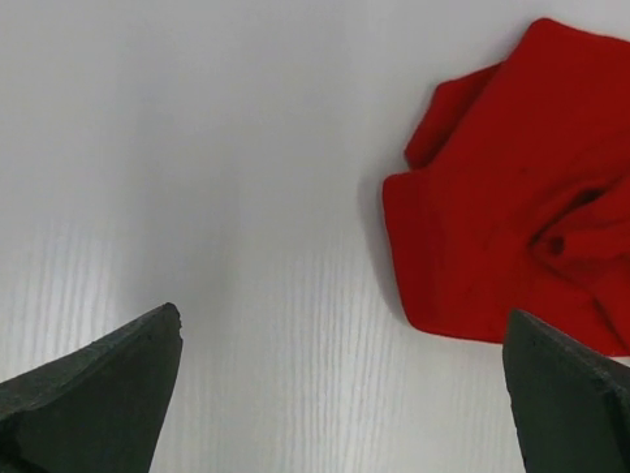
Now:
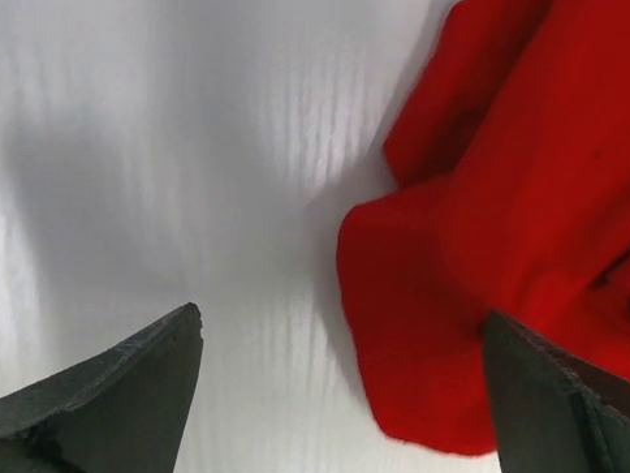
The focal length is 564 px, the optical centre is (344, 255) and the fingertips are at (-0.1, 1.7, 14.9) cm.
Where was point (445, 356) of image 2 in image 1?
[446, 270]
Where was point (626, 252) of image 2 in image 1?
[549, 228]
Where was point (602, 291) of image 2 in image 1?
[536, 244]
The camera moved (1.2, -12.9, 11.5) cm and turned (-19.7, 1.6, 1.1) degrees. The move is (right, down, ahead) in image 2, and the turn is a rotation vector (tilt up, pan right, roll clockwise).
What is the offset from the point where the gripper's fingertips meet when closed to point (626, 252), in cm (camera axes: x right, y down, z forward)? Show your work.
Same point in image 1: (549, 228)
Lens distortion: small
With the camera's turn undone = (549, 228) rotated by (19.7, -1.6, -1.1) degrees = (545, 19)
Shift in y = 19 − 252 = -233 px
Pixels from centre = 19 − 255 = -236 px
Depth = (focal length × move down − pixels from centre × move ahead) ÷ shift = (564 × (-12.9) − (-236) × 11.5) ÷ (-233) = (-7275.6 − (-2714)) ÷ (-233) = -4561.6 ÷ (-233) = 19.6 cm
Right of the camera = (x − centre x) × depth ÷ focal length = (626 − 344) × 19.6 ÷ 564 = 9.8 cm
Down from the camera = (y − centre y) × depth ÷ focal length = (252 − 255) × 19.6 ÷ 564 = -0.1 cm
From the fingertips = (right, down, depth) − fingertips = (9.8, -0.1, 19.6) − (-0.1, 1.7, 14.9) = (9.9, -1.8, 4.7) cm
Between the fingers? no
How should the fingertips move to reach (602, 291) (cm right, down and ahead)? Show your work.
Same point in image 1: (536, 244)
Lens distortion: small
With the camera's turn undone = (536, 244) rotated by (19.7, -1.6, -1.1) degrees = (529, 38)
Shift in y = 38 − 291 = -253 px
Pixels from centre = 38 − 255 = -217 px
Depth = (focal length × move down − pixels from centre × move ahead) ÷ shift = (564 × (-12.9) − (-217) × 11.5) ÷ (-253) = (-7275.6 − (-2495.5)) ÷ (-253) = -4780.1 ÷ (-253) = 18.9 cm
Right of the camera = (x − centre x) × depth ÷ focal length = (602 − 344) × 18.9 ÷ 564 = 8.6 cm
Down from the camera = (y − centre y) × depth ÷ focal length = (291 − 255) × 18.9 ÷ 564 = 1.2 cm
From the fingertips = (right, down, depth) − fingertips = (8.6, 1.2, 18.9) − (-0.1, 1.7, 14.9) = (8.7, -0.5, 4.0) cm
Between the fingers? no
